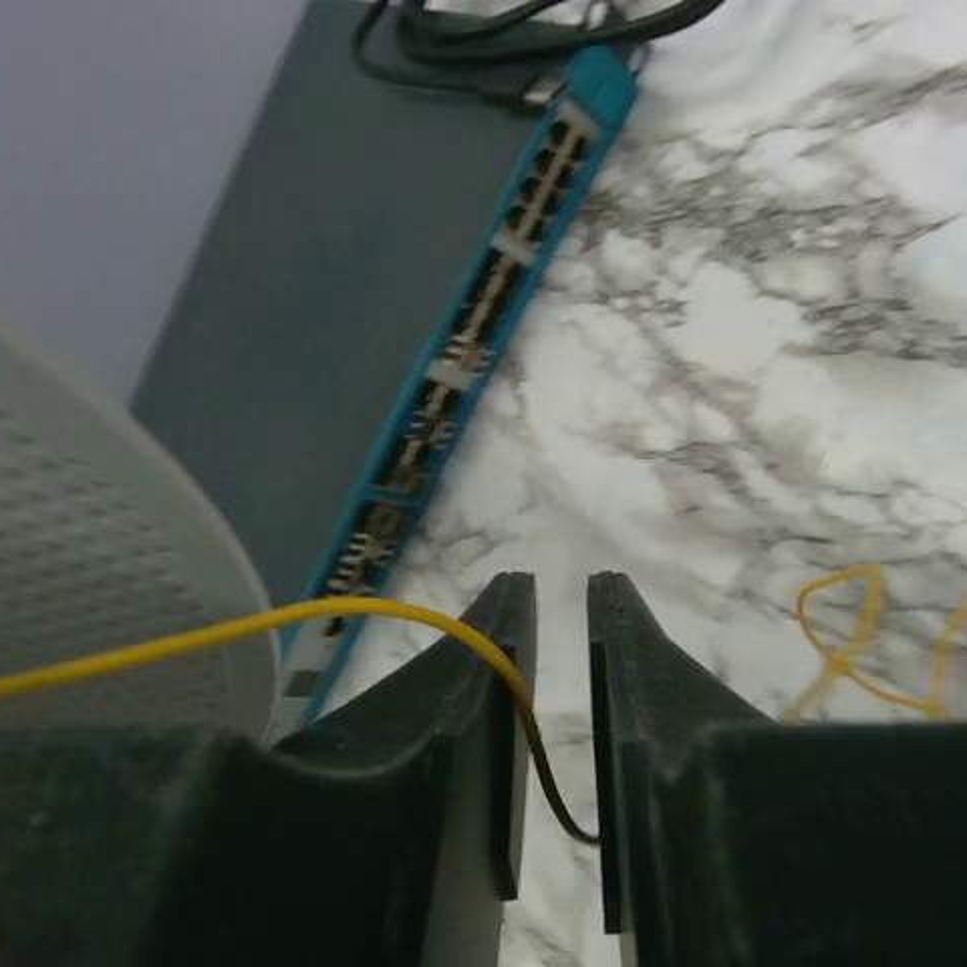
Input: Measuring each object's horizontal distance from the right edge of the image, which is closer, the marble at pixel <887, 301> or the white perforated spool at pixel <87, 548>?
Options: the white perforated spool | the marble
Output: the marble
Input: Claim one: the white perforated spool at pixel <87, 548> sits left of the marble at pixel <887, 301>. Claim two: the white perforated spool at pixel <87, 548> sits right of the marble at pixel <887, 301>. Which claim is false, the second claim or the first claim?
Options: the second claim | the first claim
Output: the second claim
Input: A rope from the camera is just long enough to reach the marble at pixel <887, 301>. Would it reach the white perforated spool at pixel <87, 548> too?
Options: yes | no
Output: yes
